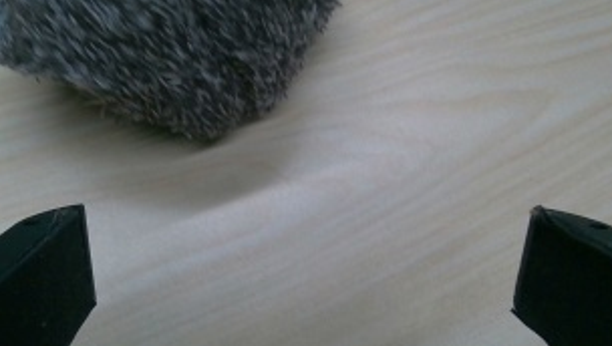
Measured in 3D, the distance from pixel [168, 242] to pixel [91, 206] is 3.0 cm.
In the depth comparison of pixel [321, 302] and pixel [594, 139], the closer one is pixel [321, 302].
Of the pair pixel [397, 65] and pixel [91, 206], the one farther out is pixel [397, 65].
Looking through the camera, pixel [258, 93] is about 14.6 cm away.
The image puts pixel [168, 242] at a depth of 13.8 cm.
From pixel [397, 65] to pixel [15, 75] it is 15.6 cm.
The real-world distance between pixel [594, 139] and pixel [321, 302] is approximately 12.5 cm.
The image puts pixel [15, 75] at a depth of 16.7 cm.
